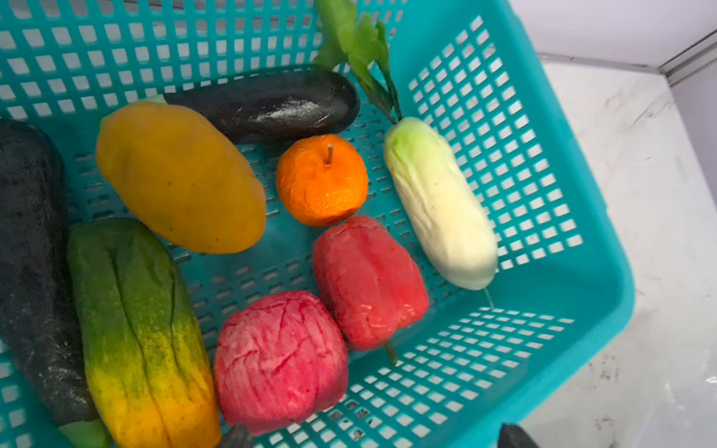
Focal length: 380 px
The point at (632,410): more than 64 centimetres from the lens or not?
nope
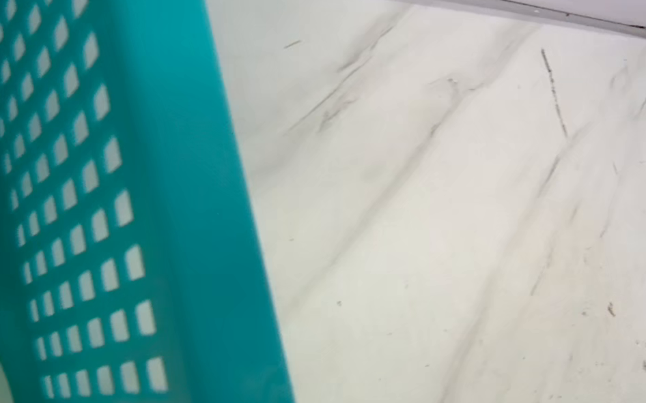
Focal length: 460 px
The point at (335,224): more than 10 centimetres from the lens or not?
yep
